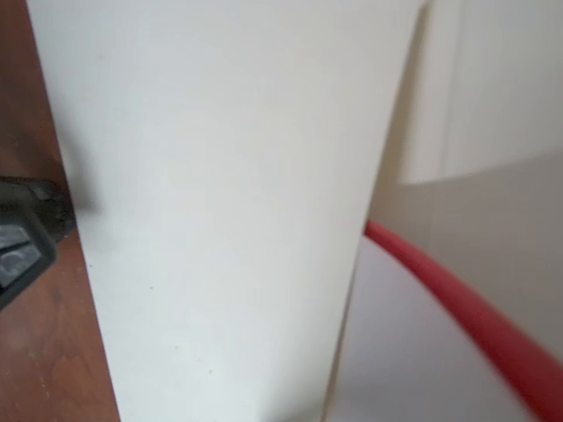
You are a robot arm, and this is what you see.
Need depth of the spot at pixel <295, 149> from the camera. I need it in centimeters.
7.5 cm, roughly.
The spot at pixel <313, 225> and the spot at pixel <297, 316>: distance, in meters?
It's about 0.022 m.
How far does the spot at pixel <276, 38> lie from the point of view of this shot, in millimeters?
Looks like 73 mm.
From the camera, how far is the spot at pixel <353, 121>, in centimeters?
Close to 6.7 cm.
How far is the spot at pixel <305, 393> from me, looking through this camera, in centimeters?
The depth is 9.4 cm.
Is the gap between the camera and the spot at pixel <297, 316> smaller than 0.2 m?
Yes
